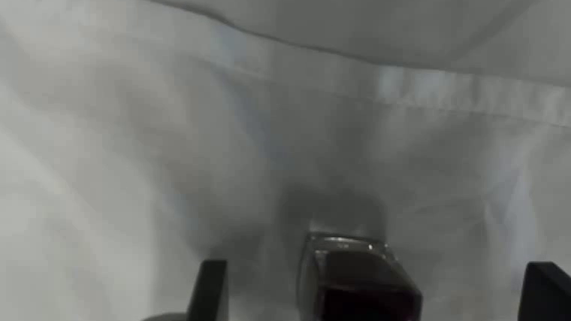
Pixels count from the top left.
Measure how much further back the point at column 138, row 119 is relative to the dark nail polish bottle @ column 361, row 276. Reply in plain English. -> The extra depth of the point at column 138, row 119 over the dark nail polish bottle @ column 361, row 276 is 2.6 cm.
Measure how much further back the point at column 358, row 143 is relative to the point at column 197, row 319. Reply in plain English. -> The extra depth of the point at column 358, row 143 over the point at column 197, row 319 is 4.9 cm.
The point at column 382, row 29 — depth? Reply in plain English. -> The z-distance from the camera to the point at column 382, row 29 is 16.7 cm.
In the actual world, the point at column 284, row 251 is how far from the point at column 424, row 128? Reply in plain English. -> The distance from the point at column 284, row 251 to the point at column 424, row 128 is 5.8 cm.
From the viewpoint of this shot, is the point at column 424, row 128 under 7 cm away? -> no
For this image, determine the depth of the point at column 284, row 251. Reply in plain English. -> From where the picture was taken, the point at column 284, row 251 is about 17.7 cm away.
Report the depth value at the point at column 249, row 302. Reply in plain English. -> The distance from the camera to the point at column 249, row 302 comes out to 18.0 cm.
